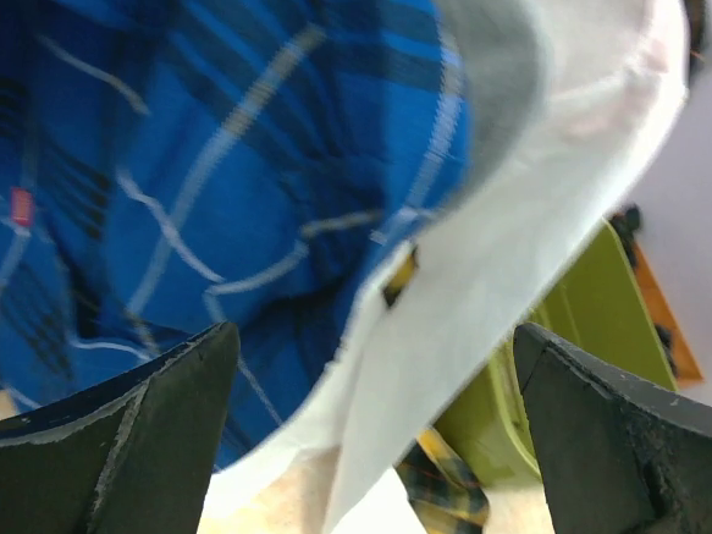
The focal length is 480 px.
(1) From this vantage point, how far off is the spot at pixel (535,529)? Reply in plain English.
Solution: I'd say 0.542 m.
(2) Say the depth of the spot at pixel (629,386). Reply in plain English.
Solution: I'd say 0.091 m.
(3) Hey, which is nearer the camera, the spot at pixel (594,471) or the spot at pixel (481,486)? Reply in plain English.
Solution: The nearer one is the spot at pixel (594,471).
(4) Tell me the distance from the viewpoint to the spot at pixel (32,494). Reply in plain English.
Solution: Its depth is about 0.064 m.
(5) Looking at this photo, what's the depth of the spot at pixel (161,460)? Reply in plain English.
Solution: 0.100 m or so.
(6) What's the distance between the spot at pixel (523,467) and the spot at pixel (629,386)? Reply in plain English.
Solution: I'd say 0.396 m.
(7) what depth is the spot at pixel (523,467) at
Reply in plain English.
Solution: About 0.436 m.
